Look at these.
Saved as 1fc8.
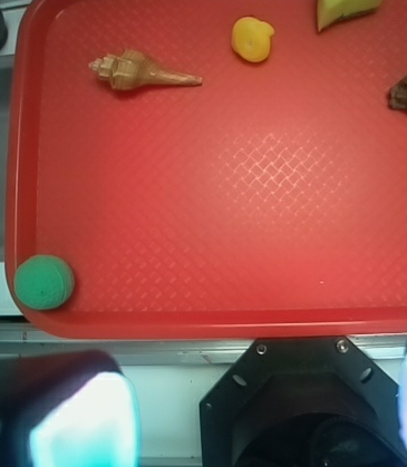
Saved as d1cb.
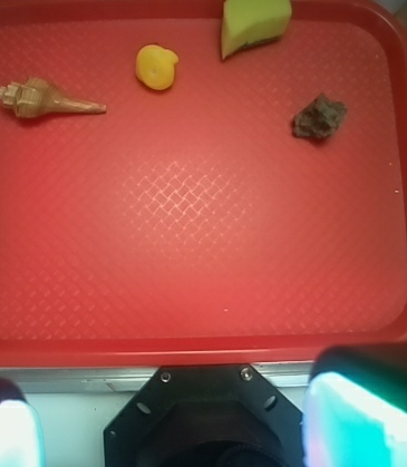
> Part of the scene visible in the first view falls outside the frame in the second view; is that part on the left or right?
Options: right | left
left
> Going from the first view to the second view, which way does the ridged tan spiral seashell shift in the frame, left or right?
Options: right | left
left
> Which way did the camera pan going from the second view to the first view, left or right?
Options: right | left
left
